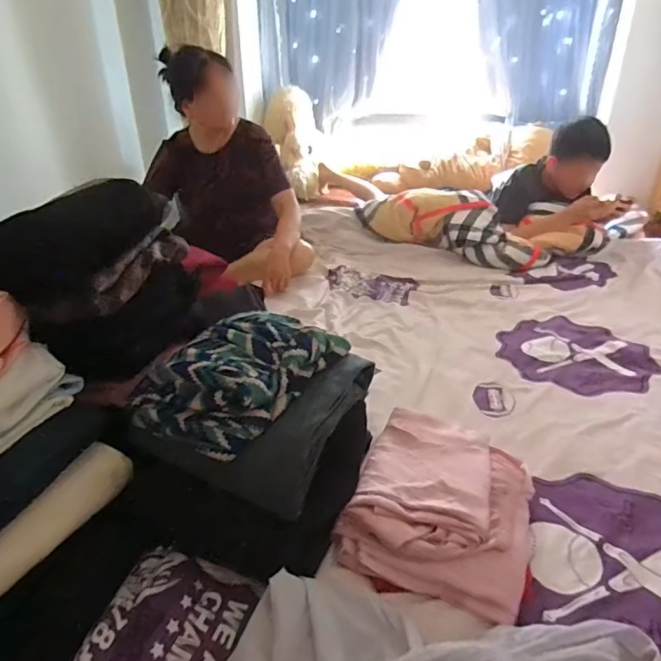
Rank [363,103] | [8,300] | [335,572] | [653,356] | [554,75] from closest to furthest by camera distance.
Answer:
[8,300] → [335,572] → [653,356] → [554,75] → [363,103]

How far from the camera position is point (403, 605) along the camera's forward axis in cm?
55.9

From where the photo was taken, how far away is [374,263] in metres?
1.59

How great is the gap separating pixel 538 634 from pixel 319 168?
2.16m

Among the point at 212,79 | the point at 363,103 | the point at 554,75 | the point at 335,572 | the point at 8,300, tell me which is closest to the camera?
the point at 8,300

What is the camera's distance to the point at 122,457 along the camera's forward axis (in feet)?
1.98

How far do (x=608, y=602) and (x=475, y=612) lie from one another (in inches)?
6.76

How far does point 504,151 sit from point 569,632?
85.82 inches

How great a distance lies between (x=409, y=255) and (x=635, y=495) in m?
1.04

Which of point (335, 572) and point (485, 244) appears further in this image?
point (485, 244)

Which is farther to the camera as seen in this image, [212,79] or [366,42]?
[366,42]

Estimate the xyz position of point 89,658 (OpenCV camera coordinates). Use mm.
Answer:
(-253, 345, 502)

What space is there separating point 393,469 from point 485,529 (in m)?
0.14

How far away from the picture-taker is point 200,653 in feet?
1.70

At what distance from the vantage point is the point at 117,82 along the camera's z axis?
2178 mm

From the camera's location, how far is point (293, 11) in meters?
2.46

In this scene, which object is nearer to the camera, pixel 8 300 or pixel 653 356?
pixel 8 300

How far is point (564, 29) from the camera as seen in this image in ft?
7.21

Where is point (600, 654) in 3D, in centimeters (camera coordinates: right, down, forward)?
(26.2, 31.4, 46.4)

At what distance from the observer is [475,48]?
2358mm

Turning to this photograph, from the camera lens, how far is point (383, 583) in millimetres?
578

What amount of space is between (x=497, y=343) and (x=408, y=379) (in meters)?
0.26

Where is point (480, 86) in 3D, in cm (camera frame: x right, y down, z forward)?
(75.2, -122.0, 239.2)
